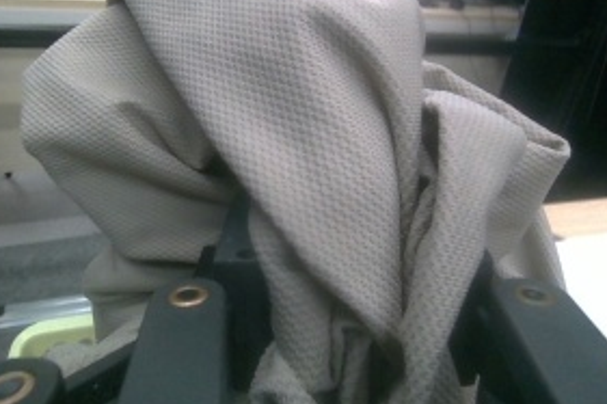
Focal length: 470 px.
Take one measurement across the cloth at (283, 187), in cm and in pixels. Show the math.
Actual span ≈ 9.6 cm
Edge pixels: (95, 16), (448, 337)
Span in the image = √((448 - 95)² + (337 - 16)²) = 477 px
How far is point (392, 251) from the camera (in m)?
0.082
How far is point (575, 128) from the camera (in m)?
1.513
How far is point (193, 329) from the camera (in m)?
0.068
